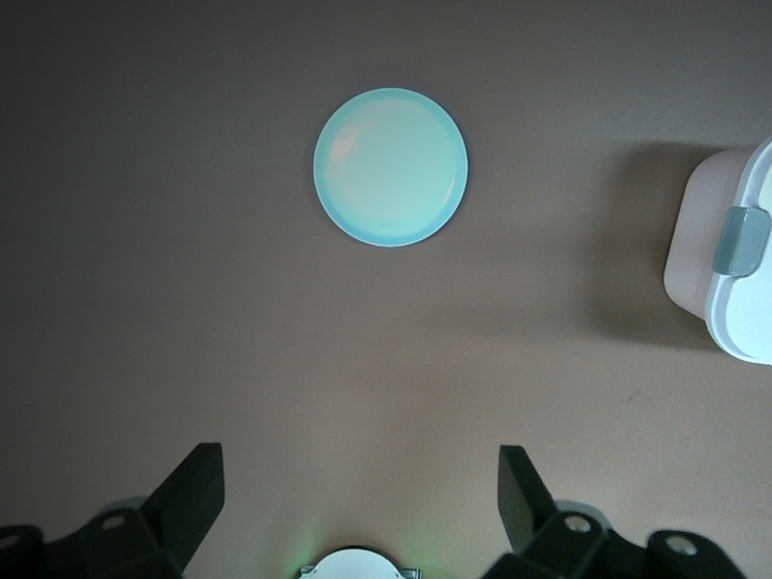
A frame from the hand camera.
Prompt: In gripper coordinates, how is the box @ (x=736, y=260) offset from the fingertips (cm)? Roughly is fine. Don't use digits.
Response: thirty-four centimetres right, then seven centimetres up, then twenty-eight centimetres forward

